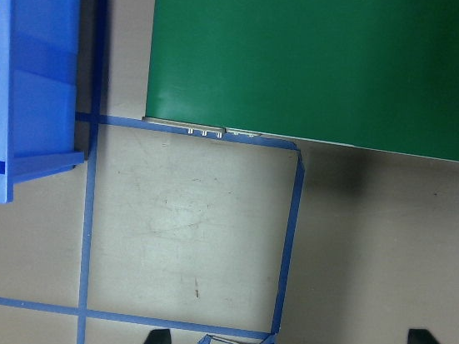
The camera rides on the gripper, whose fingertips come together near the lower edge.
<question>What is the forward (approach-axis) distance from the jaw tips to the blue bin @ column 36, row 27, in cm? Answer in a sentence.</question>
<answer>The approach depth from the fingertips to the blue bin is about 19.9 cm.</answer>
<question>Compute the lateral displacement of the blue bin from the center of the fingertips. [cm] Answer in a sentence.</question>
<answer>I need to move sideways to line up with the blue bin, and the move is 21.3 cm left.</answer>
<question>In the wrist cam view, is the blue bin up or down from where the gripper points, and by how much, in cm? Answer in a sentence.</question>
<answer>To bring the jaws onto the blue bin vertically in the wrist view, the gripper should travel 18.6 cm up.</answer>
